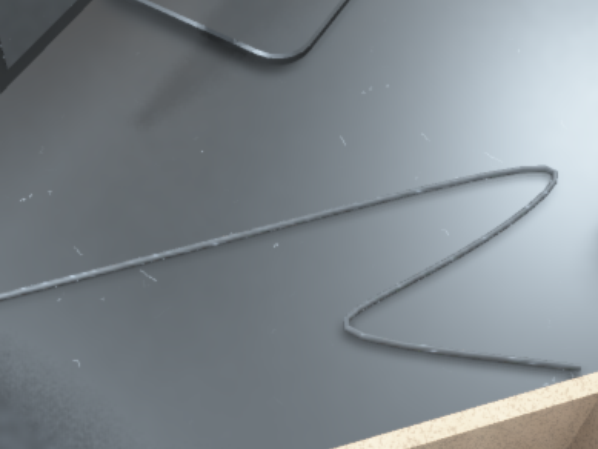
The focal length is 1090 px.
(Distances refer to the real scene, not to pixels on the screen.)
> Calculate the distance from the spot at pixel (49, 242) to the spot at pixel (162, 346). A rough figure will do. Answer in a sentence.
Taking depth into account, the spot at pixel (49, 242) and the spot at pixel (162, 346) are 10 centimetres apart.
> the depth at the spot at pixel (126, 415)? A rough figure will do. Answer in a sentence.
Along the camera's viewing axis, the spot at pixel (126, 415) is 58 centimetres out.
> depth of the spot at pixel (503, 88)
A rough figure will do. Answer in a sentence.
Relative to the camera, the spot at pixel (503, 88) sits at a depth of 73 centimetres.
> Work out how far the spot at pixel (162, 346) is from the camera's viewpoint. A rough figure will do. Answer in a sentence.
Along the camera's viewing axis, the spot at pixel (162, 346) is 60 centimetres out.
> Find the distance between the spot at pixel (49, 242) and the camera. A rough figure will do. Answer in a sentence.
As far as I can tell, the spot at pixel (49, 242) is 64 centimetres from the camera.
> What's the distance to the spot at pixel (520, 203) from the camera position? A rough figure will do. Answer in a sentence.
Measured from the camera, the spot at pixel (520, 203) is 67 centimetres away.
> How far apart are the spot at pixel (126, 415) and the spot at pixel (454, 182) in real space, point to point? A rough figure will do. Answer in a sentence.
The spot at pixel (126, 415) and the spot at pixel (454, 182) are 25 centimetres apart.
